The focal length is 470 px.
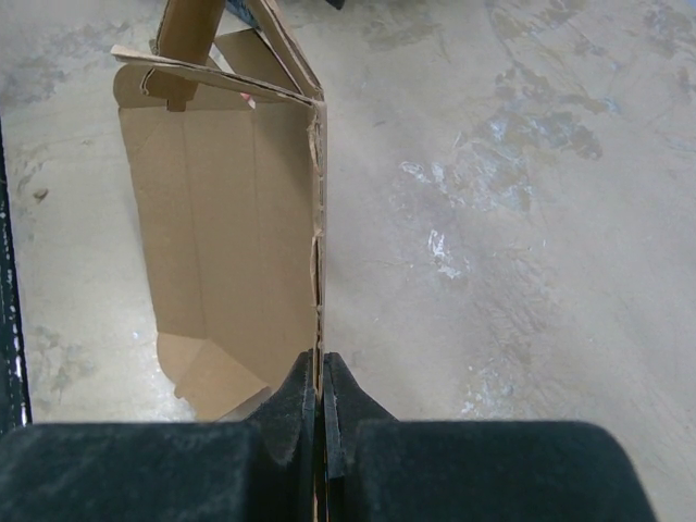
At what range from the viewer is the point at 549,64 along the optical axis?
467 mm

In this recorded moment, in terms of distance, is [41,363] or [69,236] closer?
[41,363]

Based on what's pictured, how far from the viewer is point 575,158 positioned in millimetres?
417

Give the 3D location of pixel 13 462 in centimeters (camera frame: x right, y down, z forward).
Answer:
(-2.4, 1.4, 3.2)

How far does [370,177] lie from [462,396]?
20.4cm

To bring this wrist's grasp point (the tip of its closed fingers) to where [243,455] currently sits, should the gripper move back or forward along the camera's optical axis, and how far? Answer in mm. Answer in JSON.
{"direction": "back", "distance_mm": 110}

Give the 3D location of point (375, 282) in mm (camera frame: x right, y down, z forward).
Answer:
(22, 17, 384)

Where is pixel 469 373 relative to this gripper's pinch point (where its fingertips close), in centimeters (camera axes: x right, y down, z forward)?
(9.7, 4.4, 20.0)

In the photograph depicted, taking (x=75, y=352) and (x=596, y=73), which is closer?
(x=75, y=352)

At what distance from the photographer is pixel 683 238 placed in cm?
37.5

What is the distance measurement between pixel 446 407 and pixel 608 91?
0.33 m

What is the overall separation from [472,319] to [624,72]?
29.1 cm

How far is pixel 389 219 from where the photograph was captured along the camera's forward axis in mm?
409

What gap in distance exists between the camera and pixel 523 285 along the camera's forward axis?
1.216 ft

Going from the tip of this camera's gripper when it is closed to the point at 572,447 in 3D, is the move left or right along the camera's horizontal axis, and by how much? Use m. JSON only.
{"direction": "right", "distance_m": 0.025}

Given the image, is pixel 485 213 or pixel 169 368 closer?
pixel 169 368

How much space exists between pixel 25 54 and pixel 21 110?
98 millimetres

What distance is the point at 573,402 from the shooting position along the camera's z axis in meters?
0.33

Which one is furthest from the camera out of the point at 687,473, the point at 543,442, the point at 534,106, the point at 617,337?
the point at 534,106

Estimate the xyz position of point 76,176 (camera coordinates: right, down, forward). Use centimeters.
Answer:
(-27.7, -8.6, 46.8)

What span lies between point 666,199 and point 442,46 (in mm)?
256

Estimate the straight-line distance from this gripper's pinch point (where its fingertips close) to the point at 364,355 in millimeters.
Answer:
217

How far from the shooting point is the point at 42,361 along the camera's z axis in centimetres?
38.2

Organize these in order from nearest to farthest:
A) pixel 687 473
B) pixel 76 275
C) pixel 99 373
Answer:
pixel 687 473
pixel 99 373
pixel 76 275

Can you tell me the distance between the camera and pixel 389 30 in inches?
20.12

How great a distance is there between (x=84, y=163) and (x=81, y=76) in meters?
0.14

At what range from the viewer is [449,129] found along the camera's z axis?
0.44 meters
